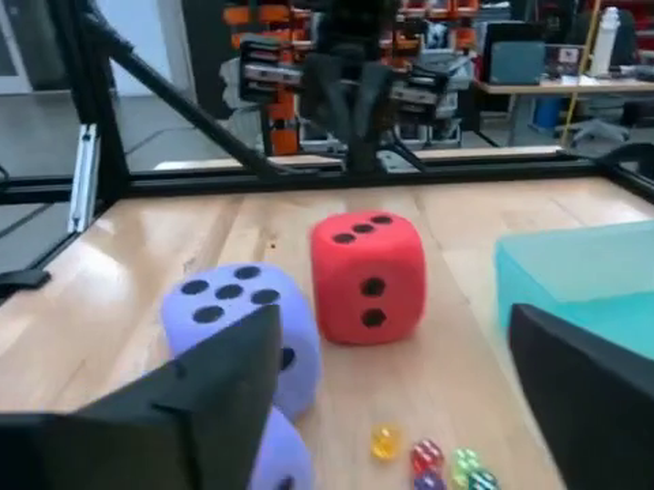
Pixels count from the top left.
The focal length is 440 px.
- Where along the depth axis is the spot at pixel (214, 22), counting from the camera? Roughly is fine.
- Looks like 3.72 metres.
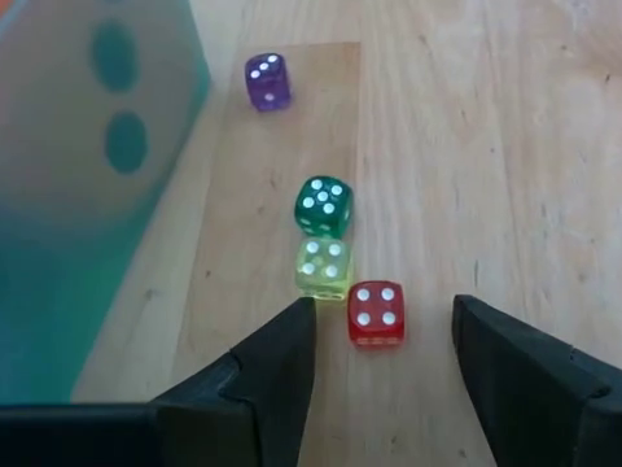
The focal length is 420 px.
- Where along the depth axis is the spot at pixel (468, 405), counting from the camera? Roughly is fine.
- Looks like 0.10 metres.
